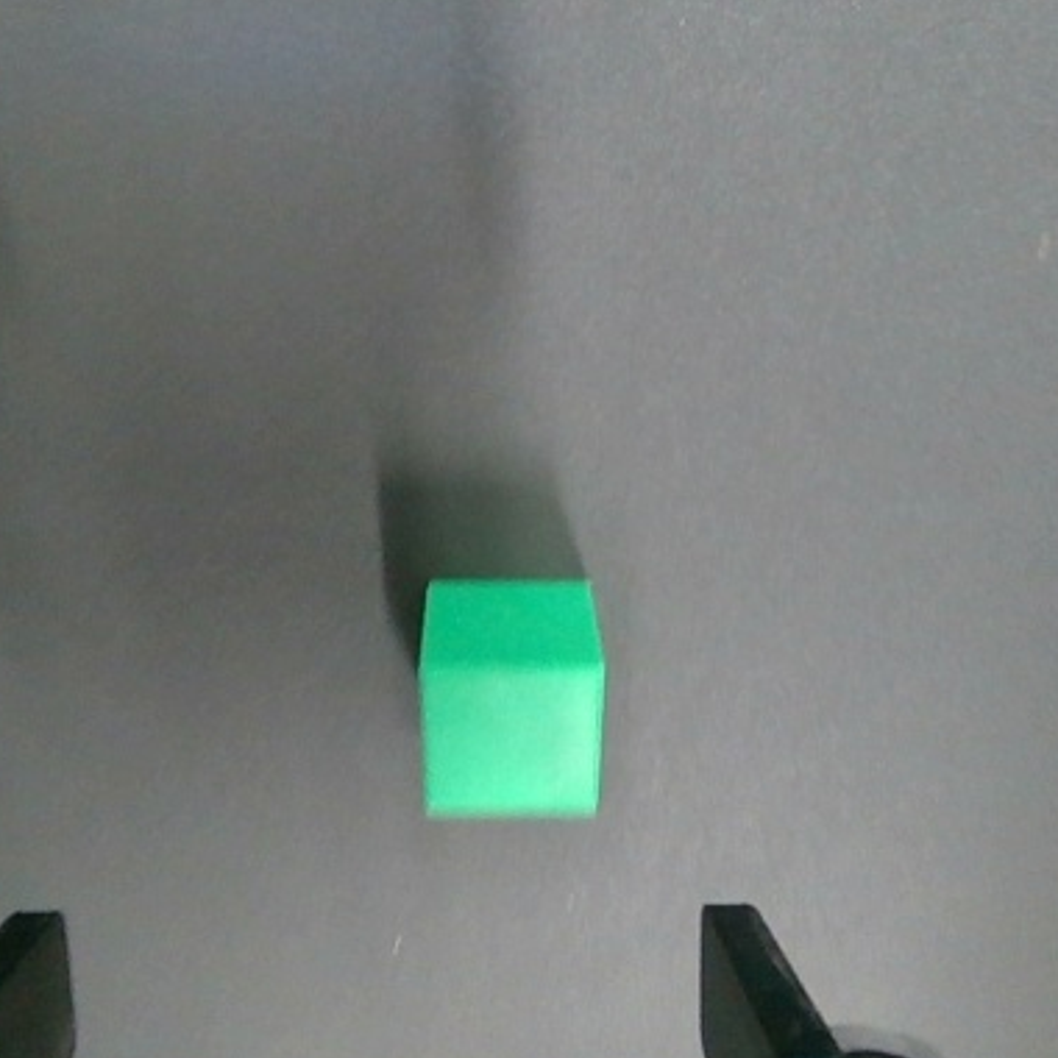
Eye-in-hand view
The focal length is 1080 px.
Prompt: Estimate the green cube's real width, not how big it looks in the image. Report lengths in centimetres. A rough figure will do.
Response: 4 cm.

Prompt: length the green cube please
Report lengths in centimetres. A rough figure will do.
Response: 5 cm.

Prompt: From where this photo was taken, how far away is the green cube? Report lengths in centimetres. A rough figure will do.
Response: 21 cm.

